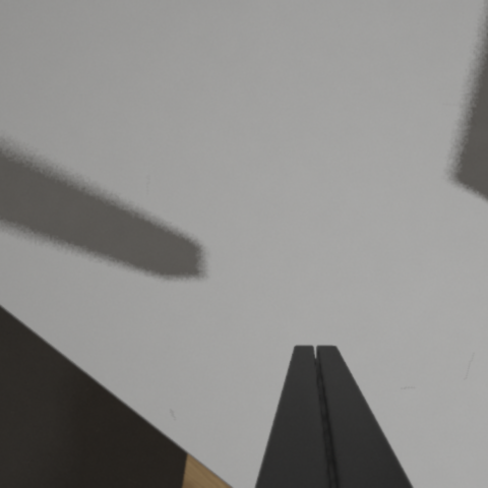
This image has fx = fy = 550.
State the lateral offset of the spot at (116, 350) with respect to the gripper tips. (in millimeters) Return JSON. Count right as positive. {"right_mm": -53}
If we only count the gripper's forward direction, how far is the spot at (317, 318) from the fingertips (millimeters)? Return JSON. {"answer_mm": 23}
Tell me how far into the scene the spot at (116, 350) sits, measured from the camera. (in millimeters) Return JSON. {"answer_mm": 153}
